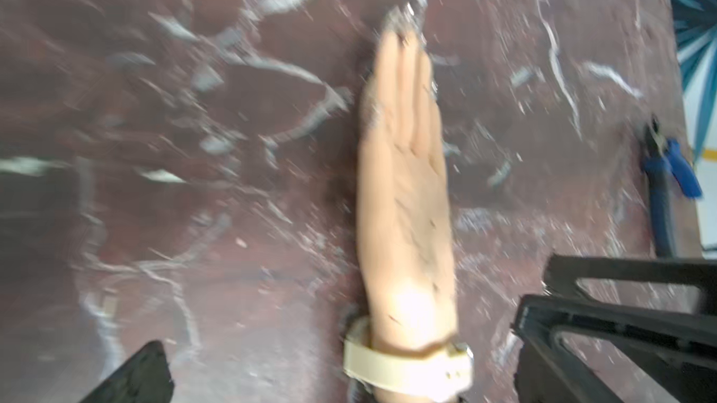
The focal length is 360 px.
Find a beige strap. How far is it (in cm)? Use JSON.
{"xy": [436, 375], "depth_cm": 16.8}
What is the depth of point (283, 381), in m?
0.184
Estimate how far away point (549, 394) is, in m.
0.080
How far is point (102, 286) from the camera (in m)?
0.150
